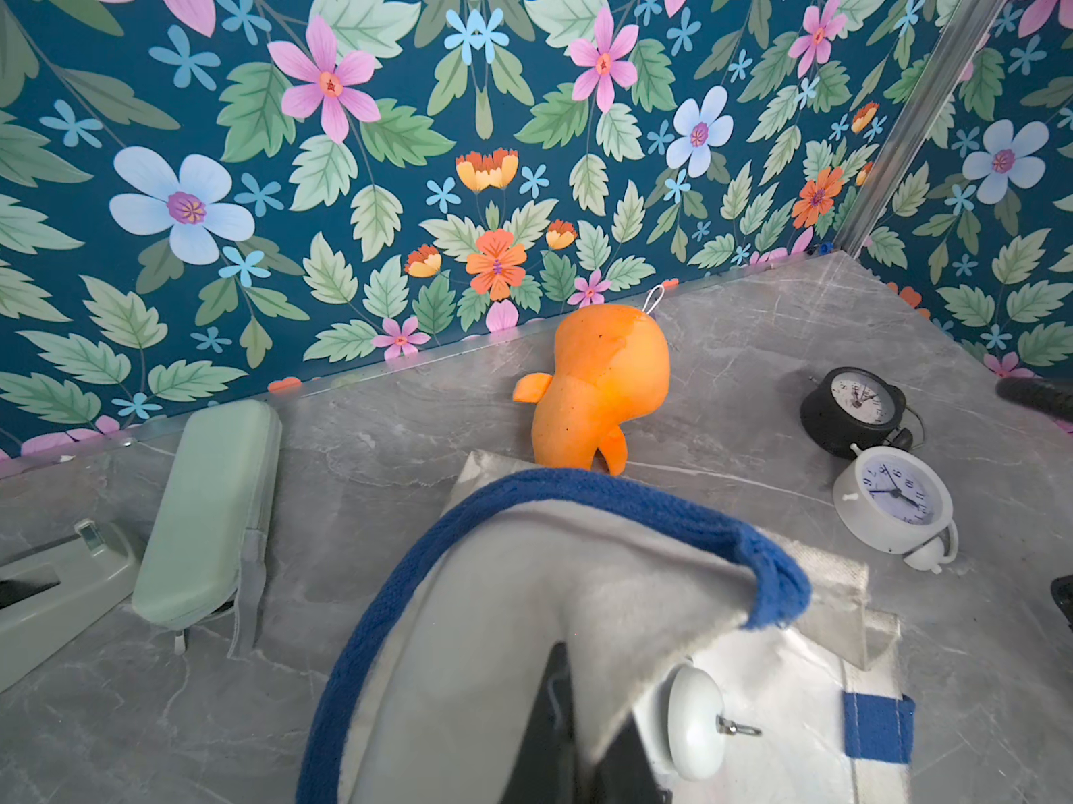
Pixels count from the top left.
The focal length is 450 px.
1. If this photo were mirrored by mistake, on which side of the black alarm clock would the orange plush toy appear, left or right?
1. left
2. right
2
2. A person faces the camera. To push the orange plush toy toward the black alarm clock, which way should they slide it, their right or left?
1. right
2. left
2
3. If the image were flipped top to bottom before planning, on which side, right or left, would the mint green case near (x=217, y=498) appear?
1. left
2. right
1
